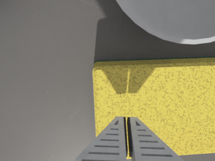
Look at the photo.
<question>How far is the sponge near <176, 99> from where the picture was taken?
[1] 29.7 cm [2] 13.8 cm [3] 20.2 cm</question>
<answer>[2] 13.8 cm</answer>
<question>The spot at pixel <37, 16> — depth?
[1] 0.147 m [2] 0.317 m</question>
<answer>[1] 0.147 m</answer>
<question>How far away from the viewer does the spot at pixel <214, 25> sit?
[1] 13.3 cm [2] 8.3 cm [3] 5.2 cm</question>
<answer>[1] 13.3 cm</answer>
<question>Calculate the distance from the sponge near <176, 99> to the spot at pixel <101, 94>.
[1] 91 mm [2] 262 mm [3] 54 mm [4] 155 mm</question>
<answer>[3] 54 mm</answer>
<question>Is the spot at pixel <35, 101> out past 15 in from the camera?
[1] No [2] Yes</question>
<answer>[1] No</answer>
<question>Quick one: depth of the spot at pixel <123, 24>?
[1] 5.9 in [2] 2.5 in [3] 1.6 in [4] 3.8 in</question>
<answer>[1] 5.9 in</answer>
